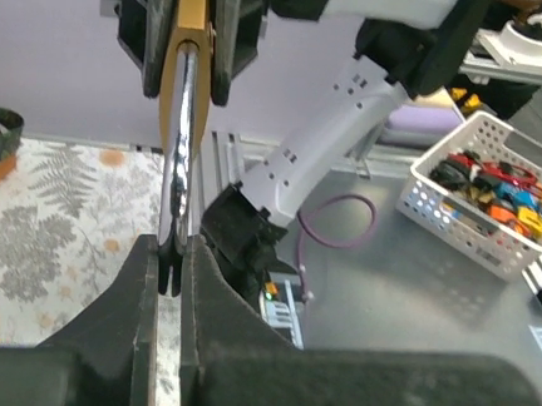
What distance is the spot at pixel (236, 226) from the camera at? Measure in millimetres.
About 598 millimetres from the camera.
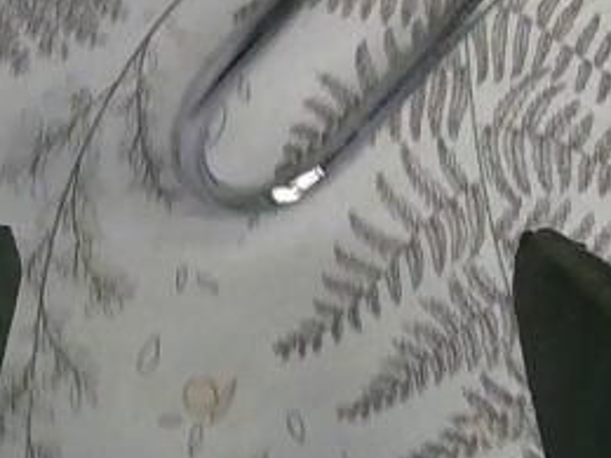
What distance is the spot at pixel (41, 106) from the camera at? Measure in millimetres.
About 209 millimetres from the camera.
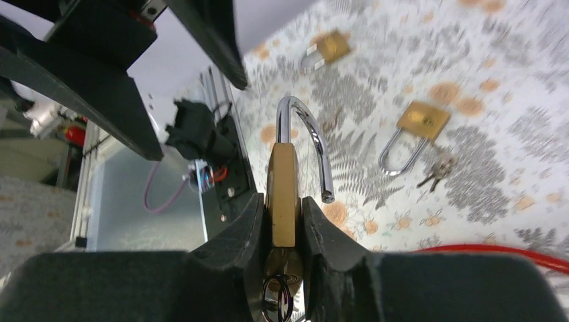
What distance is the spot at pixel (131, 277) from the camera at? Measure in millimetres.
About 32 millimetres from the camera.
